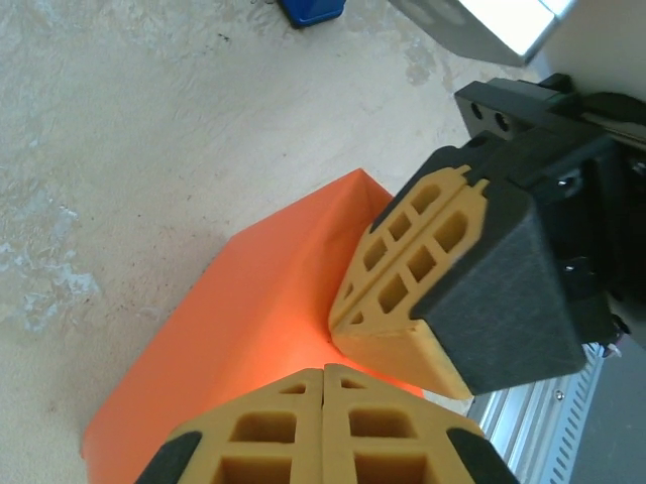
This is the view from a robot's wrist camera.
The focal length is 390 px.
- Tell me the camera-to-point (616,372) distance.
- about 466 mm
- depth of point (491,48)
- about 91 mm
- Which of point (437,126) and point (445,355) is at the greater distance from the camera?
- point (437,126)
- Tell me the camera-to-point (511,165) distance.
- about 98 mm
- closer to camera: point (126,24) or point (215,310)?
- point (215,310)
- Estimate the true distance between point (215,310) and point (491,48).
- about 139 mm
